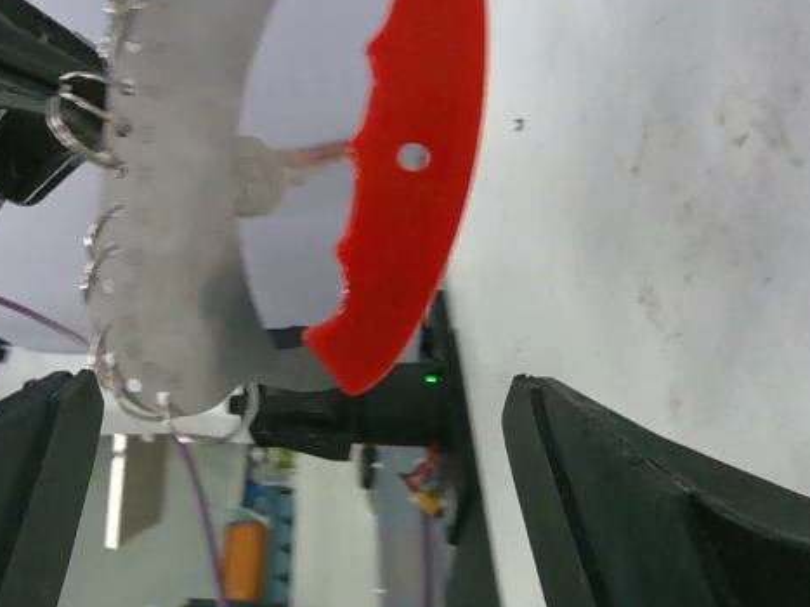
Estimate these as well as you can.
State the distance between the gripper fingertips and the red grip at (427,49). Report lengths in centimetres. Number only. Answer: 7.4
